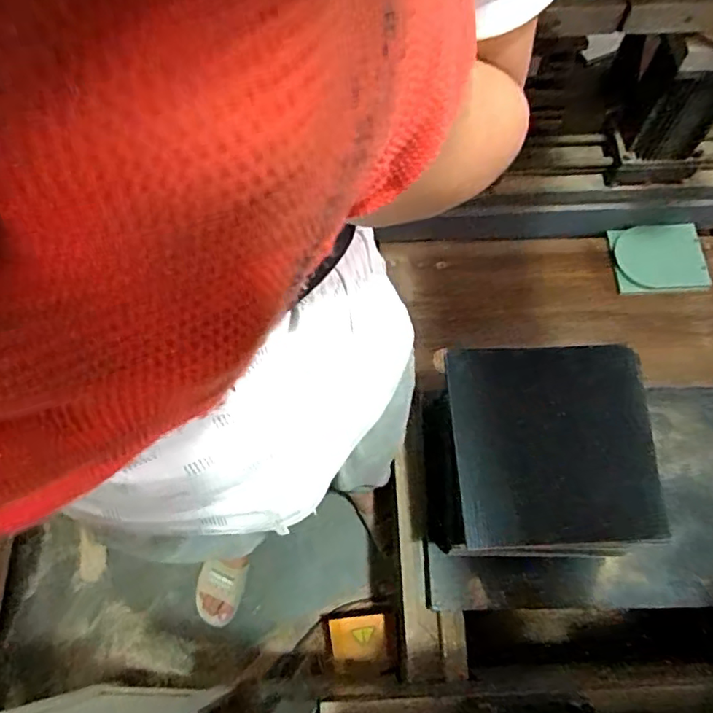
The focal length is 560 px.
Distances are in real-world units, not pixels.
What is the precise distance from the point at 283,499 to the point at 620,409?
0.625 meters

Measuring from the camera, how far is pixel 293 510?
40.4 centimetres

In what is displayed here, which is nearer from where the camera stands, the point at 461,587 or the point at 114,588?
the point at 461,587

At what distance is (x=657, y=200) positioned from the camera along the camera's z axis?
4.000 feet

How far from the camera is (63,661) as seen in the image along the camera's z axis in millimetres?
1148

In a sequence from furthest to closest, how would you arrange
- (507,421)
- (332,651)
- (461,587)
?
(332,651)
(461,587)
(507,421)

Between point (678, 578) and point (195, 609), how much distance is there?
0.942 meters

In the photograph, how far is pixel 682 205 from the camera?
47.54 inches

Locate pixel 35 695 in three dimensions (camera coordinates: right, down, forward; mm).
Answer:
(-664, 701, 1111)

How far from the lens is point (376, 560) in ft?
3.899

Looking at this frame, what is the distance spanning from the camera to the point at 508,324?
1.031 m

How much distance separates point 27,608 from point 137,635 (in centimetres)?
26.2

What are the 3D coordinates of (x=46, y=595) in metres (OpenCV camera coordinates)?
(-0.685, 0.528, 1.205)

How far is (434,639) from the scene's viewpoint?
89.9 centimetres

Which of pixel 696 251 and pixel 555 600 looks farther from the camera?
pixel 696 251

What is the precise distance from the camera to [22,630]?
3.817ft

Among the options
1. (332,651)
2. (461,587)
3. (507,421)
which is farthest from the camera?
(332,651)

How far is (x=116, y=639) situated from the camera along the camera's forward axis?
1146 millimetres

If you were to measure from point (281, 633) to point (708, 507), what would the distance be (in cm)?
85.6

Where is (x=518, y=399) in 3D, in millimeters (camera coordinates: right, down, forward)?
(244, 65, 845)

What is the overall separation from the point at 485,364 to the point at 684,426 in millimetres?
458

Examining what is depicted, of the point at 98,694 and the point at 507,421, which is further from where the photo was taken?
the point at 98,694

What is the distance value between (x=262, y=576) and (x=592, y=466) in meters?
0.769
